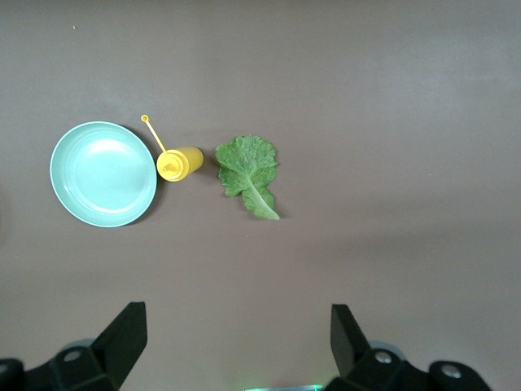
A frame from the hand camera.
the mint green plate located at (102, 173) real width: 19.9 centimeters.
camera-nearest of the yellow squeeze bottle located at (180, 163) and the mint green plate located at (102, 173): The yellow squeeze bottle.
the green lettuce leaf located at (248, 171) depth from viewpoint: 58.9 centimeters.
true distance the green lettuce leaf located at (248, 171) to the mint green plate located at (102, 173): 28.2 centimeters.
